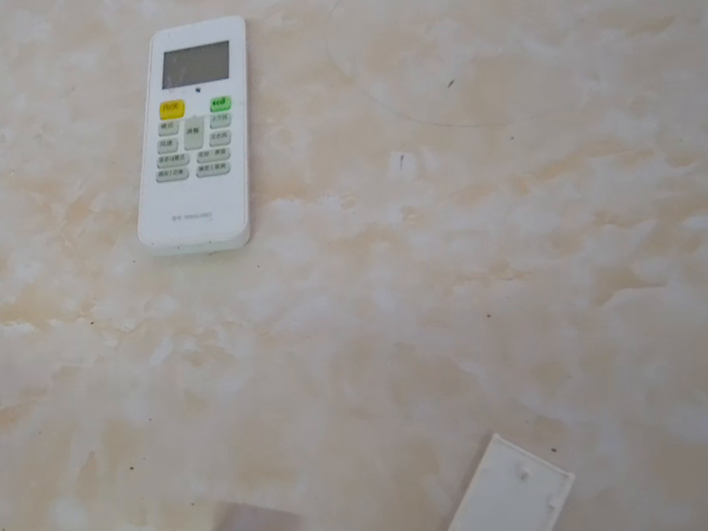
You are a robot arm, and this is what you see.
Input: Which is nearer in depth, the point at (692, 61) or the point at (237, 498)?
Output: point at (237, 498)
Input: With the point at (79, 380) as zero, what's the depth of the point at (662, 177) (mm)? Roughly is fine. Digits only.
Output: 55
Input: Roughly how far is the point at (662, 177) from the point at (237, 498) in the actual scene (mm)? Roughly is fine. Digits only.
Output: 221
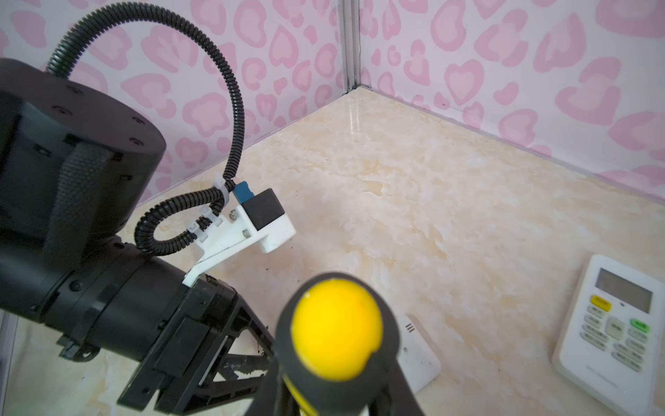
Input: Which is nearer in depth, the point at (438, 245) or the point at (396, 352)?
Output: point at (396, 352)
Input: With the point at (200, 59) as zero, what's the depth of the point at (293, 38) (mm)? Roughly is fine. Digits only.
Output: 81
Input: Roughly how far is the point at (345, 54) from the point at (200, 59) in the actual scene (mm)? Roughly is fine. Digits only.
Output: 342
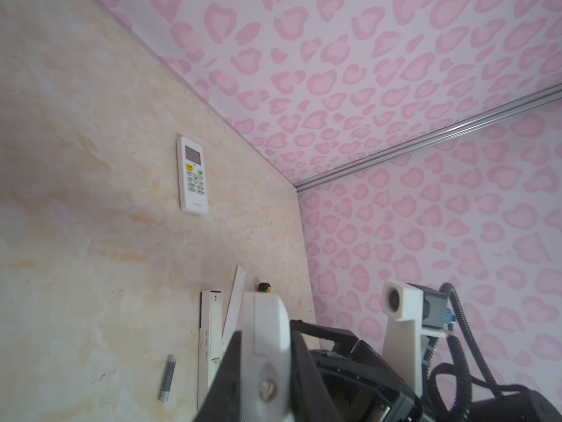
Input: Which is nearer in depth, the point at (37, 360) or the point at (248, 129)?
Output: point at (37, 360)
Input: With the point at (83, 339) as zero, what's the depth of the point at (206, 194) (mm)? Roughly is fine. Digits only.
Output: 203
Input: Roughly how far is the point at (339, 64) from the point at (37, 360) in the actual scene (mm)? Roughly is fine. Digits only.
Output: 663
